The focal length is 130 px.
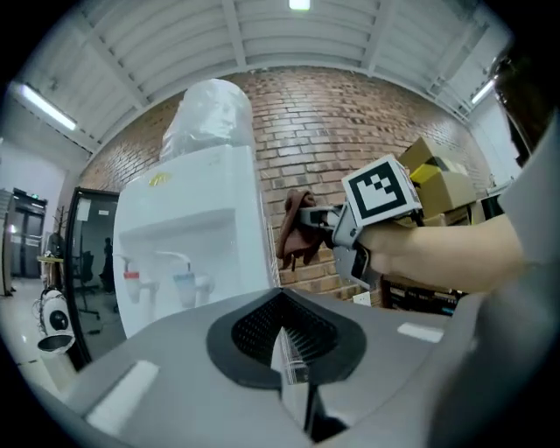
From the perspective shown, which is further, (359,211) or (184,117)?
(184,117)

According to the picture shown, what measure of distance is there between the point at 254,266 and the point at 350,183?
0.147 metres

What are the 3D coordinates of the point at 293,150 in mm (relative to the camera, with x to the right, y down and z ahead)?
(77, -384, 646)

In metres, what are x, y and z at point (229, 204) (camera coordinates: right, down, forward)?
(-0.058, -0.023, 0.151)

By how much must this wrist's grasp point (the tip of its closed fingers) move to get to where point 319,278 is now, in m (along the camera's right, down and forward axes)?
(0.166, 0.183, 0.415)

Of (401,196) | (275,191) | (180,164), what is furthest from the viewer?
(275,191)

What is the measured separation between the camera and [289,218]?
242mm

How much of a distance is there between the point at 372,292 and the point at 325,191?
0.528 m

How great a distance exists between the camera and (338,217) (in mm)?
176

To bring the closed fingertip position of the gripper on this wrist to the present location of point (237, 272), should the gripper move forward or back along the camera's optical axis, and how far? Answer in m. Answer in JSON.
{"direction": "forward", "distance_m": 0.055}

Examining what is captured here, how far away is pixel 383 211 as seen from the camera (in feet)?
0.382

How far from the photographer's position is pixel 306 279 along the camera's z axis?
52.6 centimetres

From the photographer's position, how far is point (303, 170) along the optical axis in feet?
2.042

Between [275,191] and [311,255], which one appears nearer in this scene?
[311,255]

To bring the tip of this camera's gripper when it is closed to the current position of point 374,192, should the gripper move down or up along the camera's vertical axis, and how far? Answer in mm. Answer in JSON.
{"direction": "up", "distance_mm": 86}

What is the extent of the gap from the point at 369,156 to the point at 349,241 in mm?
777

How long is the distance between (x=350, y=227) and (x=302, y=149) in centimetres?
64.3

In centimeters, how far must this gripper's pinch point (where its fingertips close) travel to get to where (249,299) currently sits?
3.8

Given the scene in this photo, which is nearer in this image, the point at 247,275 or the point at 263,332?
the point at 263,332

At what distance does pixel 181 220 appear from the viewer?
149 mm

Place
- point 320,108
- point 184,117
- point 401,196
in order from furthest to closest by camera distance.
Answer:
1. point 320,108
2. point 184,117
3. point 401,196

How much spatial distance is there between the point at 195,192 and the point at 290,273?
0.482 metres

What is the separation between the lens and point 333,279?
521mm

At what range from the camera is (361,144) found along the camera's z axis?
25.56 inches

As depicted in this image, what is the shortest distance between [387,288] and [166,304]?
79.3 centimetres

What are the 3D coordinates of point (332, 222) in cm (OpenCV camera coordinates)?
(7.9, -0.1, 18.5)

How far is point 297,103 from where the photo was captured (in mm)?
729
